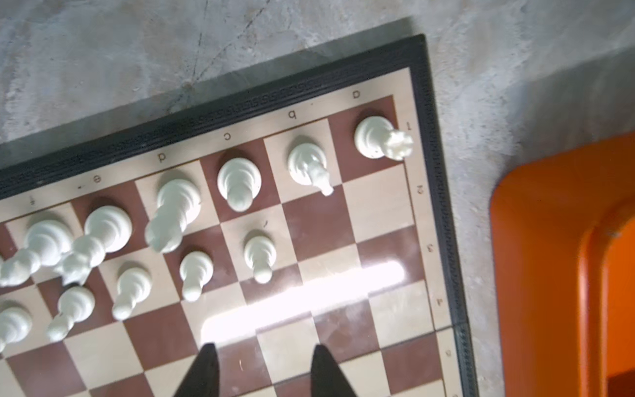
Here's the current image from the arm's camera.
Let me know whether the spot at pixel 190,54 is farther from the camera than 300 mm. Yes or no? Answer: No
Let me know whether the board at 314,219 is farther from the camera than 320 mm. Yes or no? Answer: No
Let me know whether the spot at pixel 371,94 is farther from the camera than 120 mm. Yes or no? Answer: Yes
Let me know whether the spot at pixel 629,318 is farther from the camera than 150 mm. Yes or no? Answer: Yes
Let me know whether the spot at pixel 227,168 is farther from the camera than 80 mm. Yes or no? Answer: Yes
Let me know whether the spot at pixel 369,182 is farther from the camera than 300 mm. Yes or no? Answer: No
